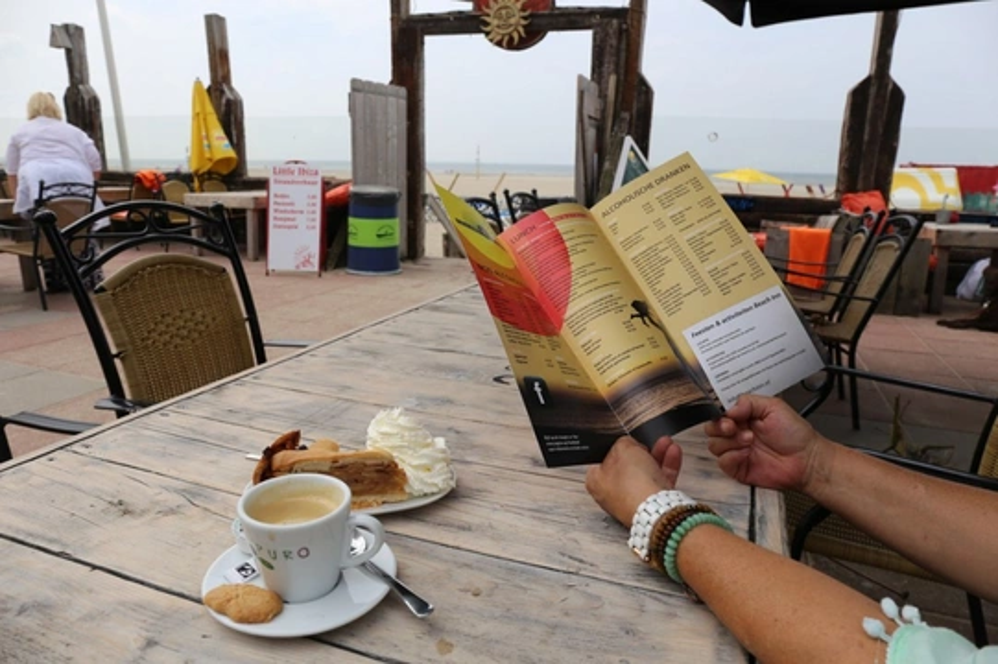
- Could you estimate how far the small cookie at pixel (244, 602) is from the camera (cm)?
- 55.0 cm or so.
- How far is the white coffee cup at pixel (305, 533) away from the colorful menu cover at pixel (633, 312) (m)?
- Roughly 0.368 m in a straight line.
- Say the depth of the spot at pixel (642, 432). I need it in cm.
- It's 74.6 cm away.
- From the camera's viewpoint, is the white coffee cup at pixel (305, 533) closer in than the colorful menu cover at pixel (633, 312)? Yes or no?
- Yes.
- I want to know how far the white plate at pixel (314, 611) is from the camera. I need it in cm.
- 55.5 cm.
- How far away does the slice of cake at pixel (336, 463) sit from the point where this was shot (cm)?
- I'd estimate 67.3 cm.
